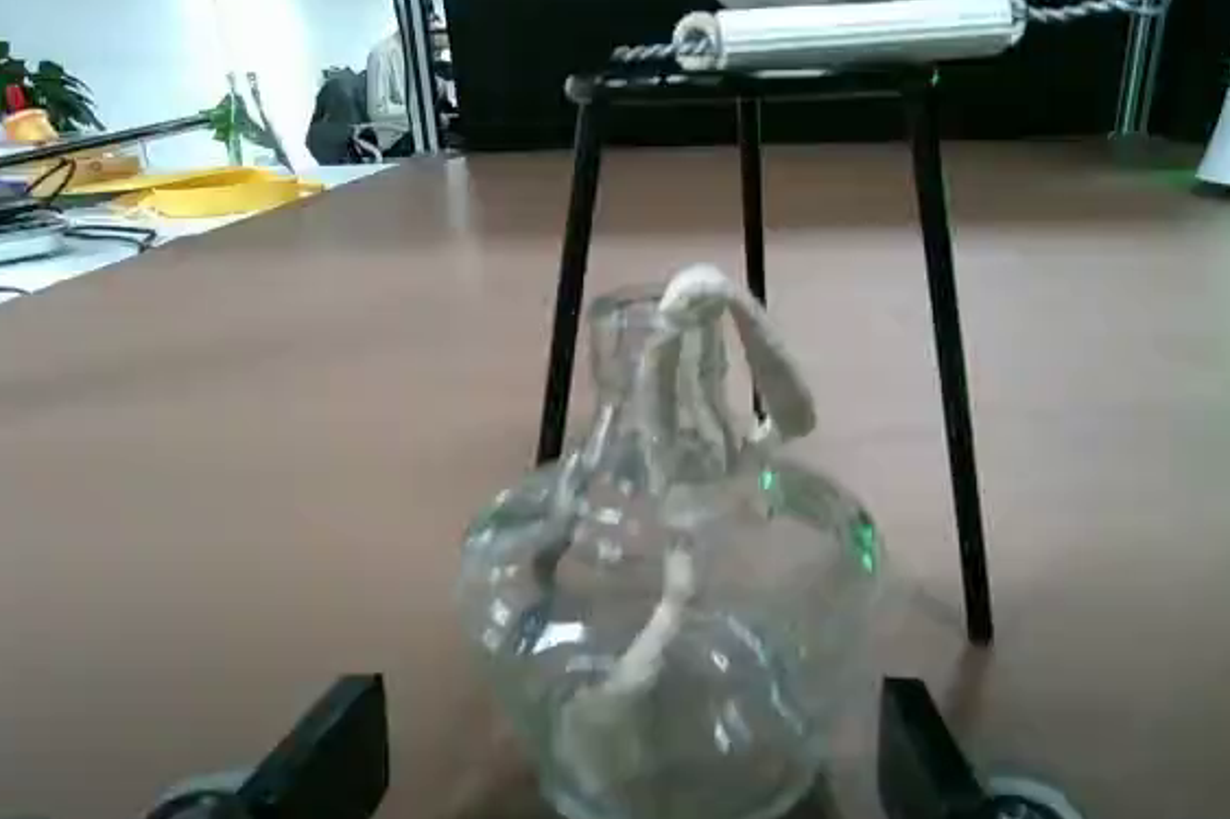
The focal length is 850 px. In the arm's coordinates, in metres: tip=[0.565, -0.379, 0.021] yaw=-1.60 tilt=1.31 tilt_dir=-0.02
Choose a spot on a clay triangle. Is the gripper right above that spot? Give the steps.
Clay triangle: pixel (842, 33)
Where the gripper would land: (638, 688)
Offset right in the picture ~ 0.043 m
Offset up in the picture ~ 0.045 m
Picture right, in the arm's axes = (cos(yaw), sin(yaw)) = (cos(-1.60), sin(-1.60)) = (-0.029, -1.000)
Picture up, in the arm's axes = (-sin(yaw), cos(yaw)) = (1.000, -0.029)
Move = offset right * picture right + offset up * picture up = 0.043 * (-0.029, -1.000) + 0.045 * (1.000, -0.029) = (0.044, -0.044) m
Target = tip + move = (0.565, -0.379) + (0.044, -0.044) = (0.609, -0.423) m
Length of the move = sqrt(0.044**2 + (-0.044)**2) = 0.062 m
Lined up (within 0.02 m)? 0.062 >= 0.02, so no
